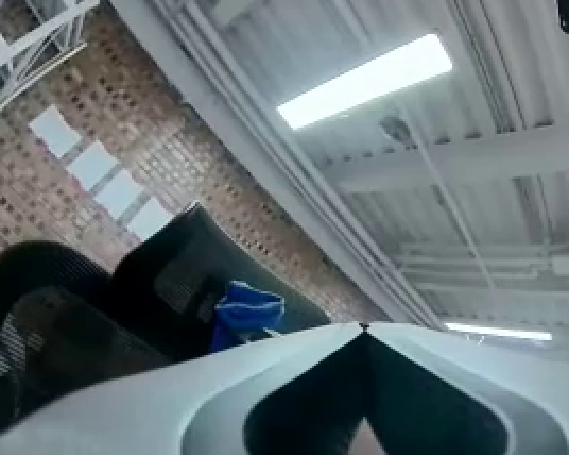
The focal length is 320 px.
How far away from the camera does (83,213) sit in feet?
6.79

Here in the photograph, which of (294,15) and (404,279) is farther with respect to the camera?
(404,279)

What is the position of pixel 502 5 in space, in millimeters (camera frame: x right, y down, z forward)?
(1081, -1114, 1133)

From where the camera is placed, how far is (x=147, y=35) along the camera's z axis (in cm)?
215.2

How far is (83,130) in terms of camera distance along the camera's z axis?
2.03 metres

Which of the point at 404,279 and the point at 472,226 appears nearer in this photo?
the point at 472,226

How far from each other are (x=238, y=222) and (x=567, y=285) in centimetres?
298.5

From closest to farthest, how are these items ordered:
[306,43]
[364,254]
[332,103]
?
[332,103] < [306,43] < [364,254]

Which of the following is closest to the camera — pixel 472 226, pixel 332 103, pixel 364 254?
pixel 332 103

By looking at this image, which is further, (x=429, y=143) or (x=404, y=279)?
(x=404, y=279)

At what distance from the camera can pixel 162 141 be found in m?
2.35

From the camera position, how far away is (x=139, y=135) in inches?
88.53

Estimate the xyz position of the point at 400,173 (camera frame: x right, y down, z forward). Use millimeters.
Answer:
(866, -395, 2287)

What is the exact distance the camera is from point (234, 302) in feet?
1.25

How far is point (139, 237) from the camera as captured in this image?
90.22 inches

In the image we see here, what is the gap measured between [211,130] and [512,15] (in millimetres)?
2294

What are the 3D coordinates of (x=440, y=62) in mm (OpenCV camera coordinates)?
(633, -674, 1101)

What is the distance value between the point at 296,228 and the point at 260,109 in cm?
120.5

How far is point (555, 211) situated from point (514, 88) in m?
1.15

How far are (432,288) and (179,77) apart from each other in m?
3.22

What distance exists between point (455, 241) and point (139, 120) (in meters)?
2.93

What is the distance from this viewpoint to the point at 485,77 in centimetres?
150.5

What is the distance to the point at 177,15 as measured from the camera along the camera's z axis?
2004mm
